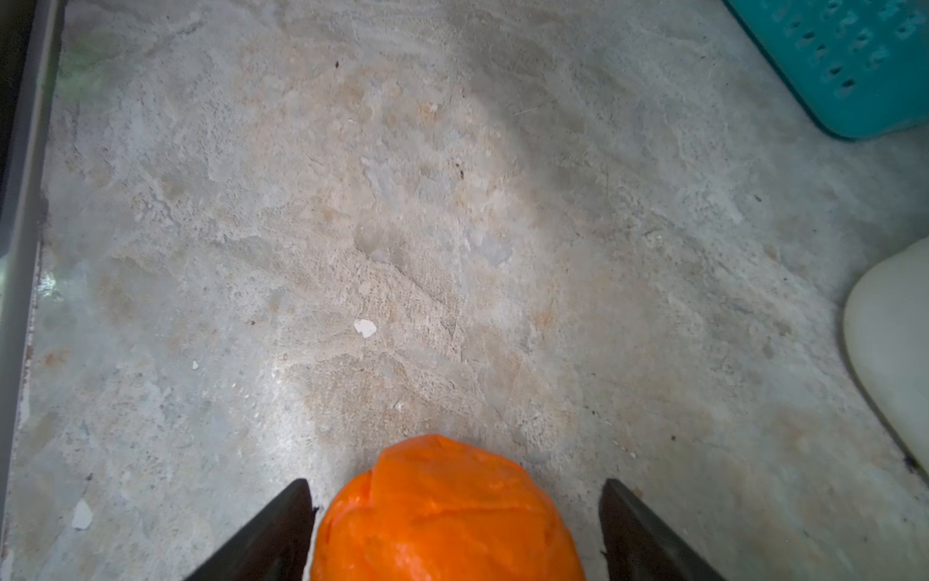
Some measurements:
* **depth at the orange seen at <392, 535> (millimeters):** 65
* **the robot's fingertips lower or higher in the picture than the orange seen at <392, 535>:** higher
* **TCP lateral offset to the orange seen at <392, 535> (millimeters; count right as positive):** -12
